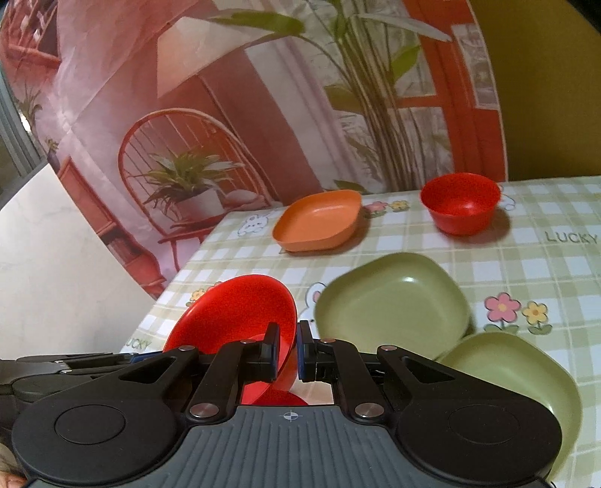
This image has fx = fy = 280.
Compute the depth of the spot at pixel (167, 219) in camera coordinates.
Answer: About 79.9 centimeters
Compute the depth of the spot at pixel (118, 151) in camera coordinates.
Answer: About 62.0 centimeters
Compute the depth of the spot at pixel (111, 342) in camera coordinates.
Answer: About 113.5 centimeters
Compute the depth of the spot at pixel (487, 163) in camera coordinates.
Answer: About 39.1 centimeters
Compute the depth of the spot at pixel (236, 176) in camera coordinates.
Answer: About 63.9 centimeters
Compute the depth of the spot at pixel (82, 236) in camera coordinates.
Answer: About 94.3 centimeters
